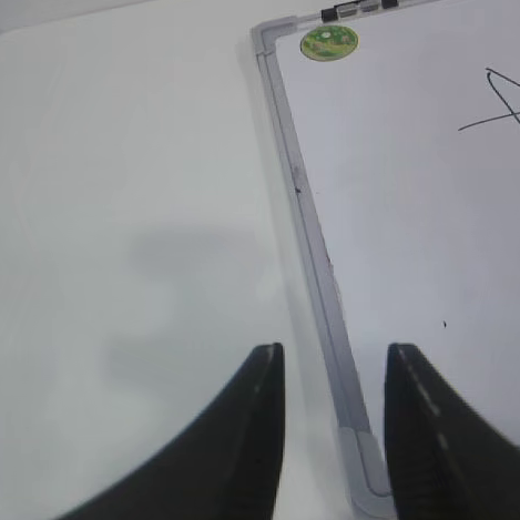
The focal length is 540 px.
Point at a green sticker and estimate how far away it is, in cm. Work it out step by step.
Position in the image: (328, 43)
Edges: (301, 43), (357, 43)
Span in the image = 357 - 301 = 56 px
True span ≈ 5.6 cm
Distance from the camera = focal length * true span / span in the image = 540 * 5.6 / 56 = 54.0 cm
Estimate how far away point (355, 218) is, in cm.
41.3
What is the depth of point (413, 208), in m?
0.413
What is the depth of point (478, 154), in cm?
43.8
